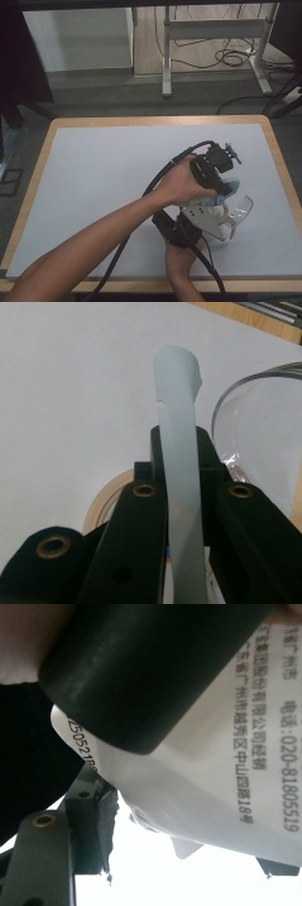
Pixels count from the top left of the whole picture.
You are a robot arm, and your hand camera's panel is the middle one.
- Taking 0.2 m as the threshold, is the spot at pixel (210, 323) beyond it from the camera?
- yes
